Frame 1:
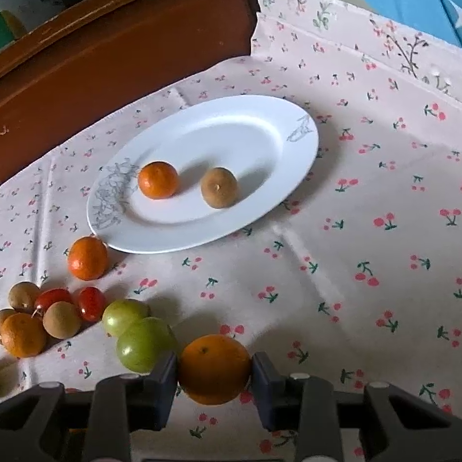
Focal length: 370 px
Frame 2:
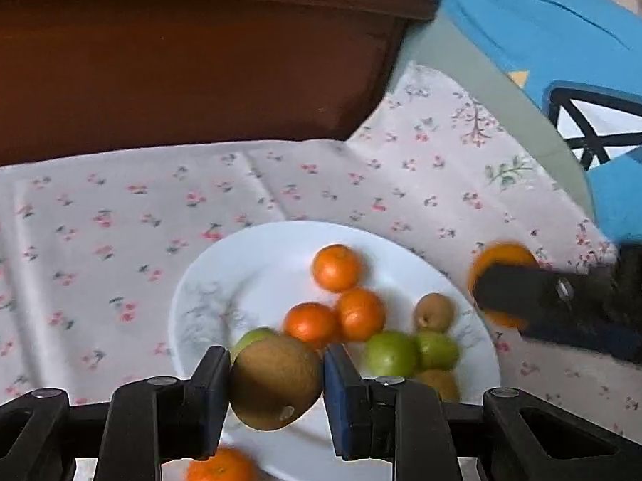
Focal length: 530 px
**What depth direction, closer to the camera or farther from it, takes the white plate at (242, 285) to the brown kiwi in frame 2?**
closer

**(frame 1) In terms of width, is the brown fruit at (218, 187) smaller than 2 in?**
Yes.

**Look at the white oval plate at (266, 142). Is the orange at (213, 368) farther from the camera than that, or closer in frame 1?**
closer

